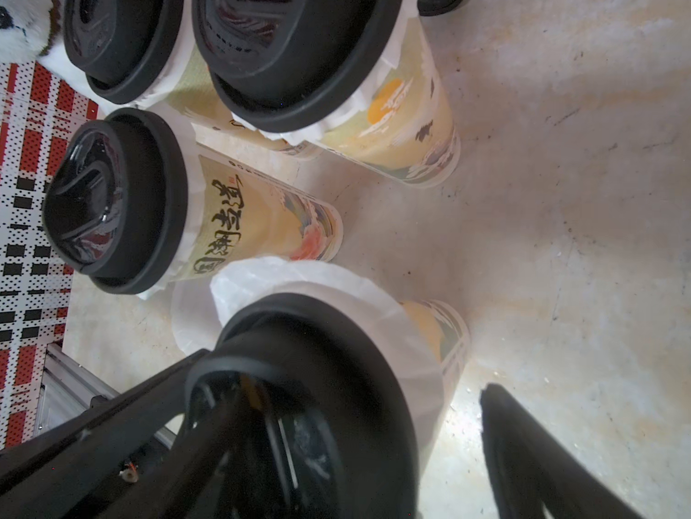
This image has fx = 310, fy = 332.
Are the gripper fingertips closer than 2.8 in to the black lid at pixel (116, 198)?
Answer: no
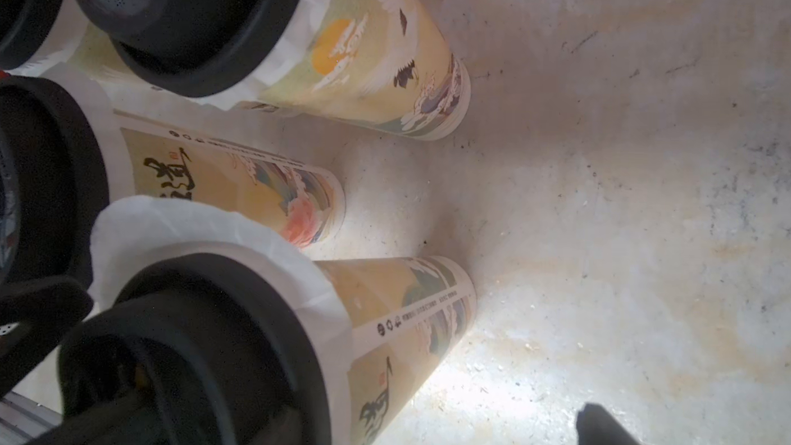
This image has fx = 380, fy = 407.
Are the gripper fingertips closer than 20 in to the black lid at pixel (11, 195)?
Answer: yes
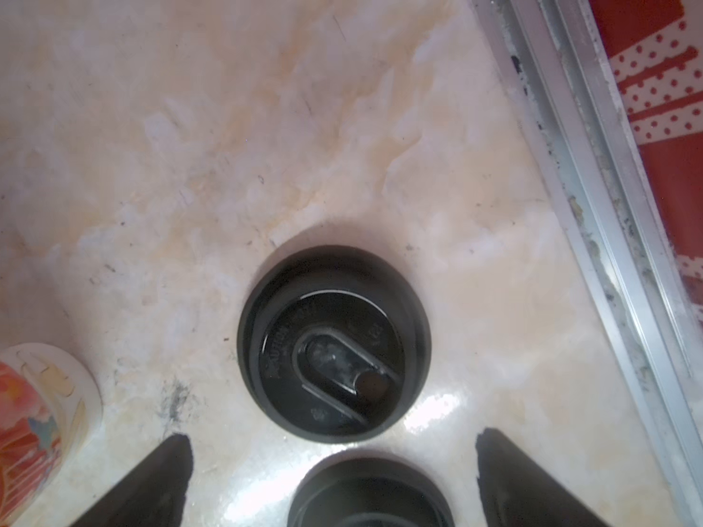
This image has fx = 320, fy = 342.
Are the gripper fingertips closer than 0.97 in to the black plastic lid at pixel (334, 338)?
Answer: no
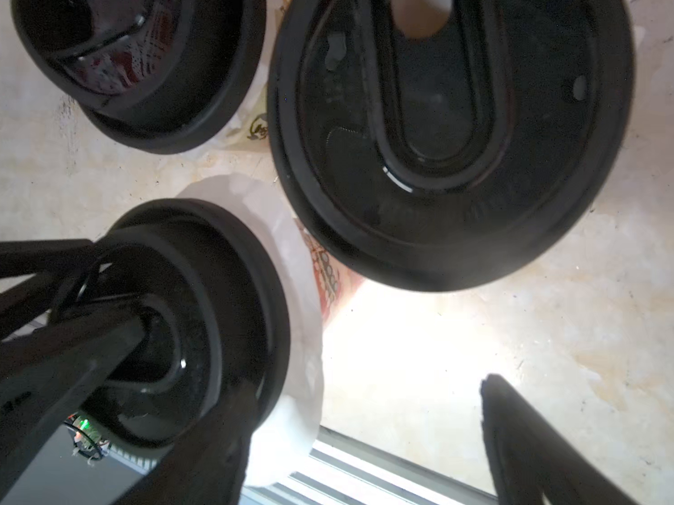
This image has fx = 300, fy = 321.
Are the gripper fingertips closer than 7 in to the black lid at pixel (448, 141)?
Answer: yes
